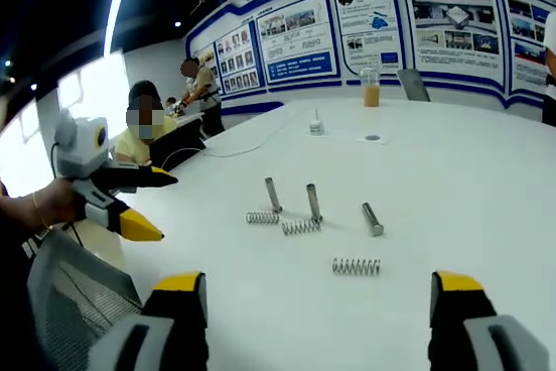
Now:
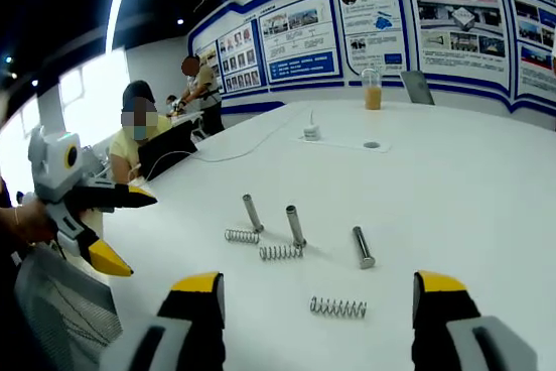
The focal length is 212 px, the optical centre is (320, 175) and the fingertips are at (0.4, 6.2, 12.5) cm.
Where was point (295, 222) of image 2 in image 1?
[314, 199]
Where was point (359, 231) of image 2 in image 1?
[367, 207]
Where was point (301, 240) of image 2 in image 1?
[318, 216]
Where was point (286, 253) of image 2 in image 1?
[306, 227]
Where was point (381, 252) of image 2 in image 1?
[388, 222]
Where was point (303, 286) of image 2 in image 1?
[322, 254]
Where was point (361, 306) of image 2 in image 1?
[375, 264]
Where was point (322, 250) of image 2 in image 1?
[337, 223]
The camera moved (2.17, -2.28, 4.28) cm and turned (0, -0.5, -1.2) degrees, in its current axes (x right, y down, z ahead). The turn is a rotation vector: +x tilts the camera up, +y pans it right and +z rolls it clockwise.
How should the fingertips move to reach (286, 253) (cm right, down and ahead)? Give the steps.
Match in image 1: (306, 227)
Lens distortion: too large to triangulate
Depth by eye ≈ 23.9 cm
Right of the camera ≈ -4.0 cm
Down from the camera ≈ 9.3 cm
Offset = (right, down, depth) − fingertips = (-4.0, 9.3, 23.9) − (0.4, 6.2, 12.5) = (-4.4, 3.1, 11.4) cm
Would closing now pinch that exact spot? no
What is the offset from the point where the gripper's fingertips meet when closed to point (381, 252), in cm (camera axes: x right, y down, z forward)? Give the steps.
Match in image 1: (388, 222)
Lens distortion: too large to triangulate
Depth by eye ≈ 22.8 cm
Right of the camera ≈ 7.1 cm
Down from the camera ≈ 8.9 cm
Offset = (right, down, depth) − fingertips = (7.1, 8.9, 22.8) − (0.4, 6.2, 12.5) = (6.7, 2.7, 10.3) cm
Would closing now pinch that exact spot? no
